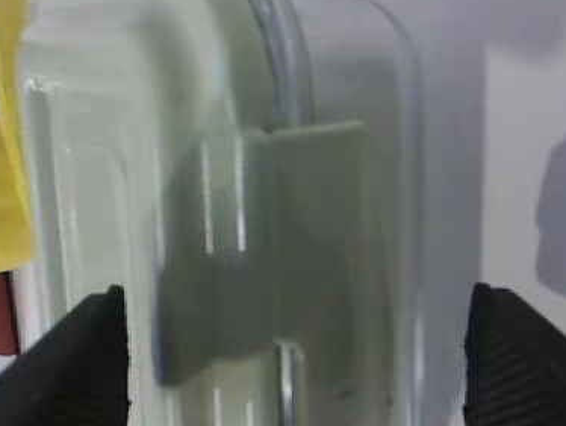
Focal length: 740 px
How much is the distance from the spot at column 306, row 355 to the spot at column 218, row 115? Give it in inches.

approx 1.6 inches

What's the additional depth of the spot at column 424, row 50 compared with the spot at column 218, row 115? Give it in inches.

About 1.9 inches further away.

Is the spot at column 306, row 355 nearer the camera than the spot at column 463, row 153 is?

yes

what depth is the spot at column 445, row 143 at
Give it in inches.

I'd say 6.2 inches.

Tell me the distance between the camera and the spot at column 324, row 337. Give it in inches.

The camera is 4.7 inches from the spot at column 324, row 337.

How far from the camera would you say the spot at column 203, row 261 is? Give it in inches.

Around 4.5 inches.

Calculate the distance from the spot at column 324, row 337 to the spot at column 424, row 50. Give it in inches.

The distance is about 2.8 inches.

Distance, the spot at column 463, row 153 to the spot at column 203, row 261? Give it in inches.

About 2.6 inches apart.

